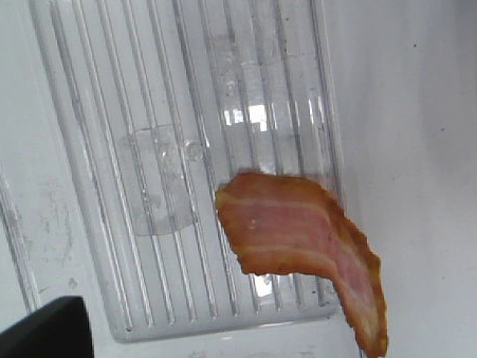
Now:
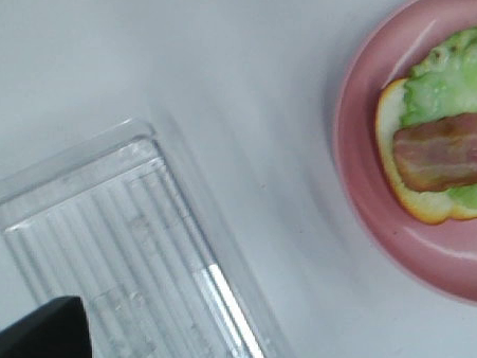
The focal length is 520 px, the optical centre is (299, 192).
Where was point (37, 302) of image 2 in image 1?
[57, 110]
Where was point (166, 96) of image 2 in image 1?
out of view
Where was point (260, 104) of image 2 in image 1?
out of view
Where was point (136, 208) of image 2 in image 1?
[227, 20]
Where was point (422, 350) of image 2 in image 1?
out of view
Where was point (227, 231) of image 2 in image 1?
[342, 97]
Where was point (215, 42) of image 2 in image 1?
out of view
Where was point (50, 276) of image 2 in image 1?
[83, 81]
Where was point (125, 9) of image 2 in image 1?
out of view
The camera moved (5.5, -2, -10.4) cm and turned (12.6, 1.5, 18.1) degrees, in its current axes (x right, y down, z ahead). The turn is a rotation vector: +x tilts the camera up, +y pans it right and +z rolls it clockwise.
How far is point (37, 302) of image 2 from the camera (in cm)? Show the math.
In image 1: (57, 110)
Lens distortion: small
Without the rotation = (57, 110) rotated by (-12.6, -1.5, -18.1) degrees = (43, 306)
Disparity in x = 43 − 37 = 6 px, too small to triangulate
Depth ≈ 34.2 cm
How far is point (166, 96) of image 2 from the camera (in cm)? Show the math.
In image 1: out of view, so can't triangulate
Depth ≈ 34.9 cm
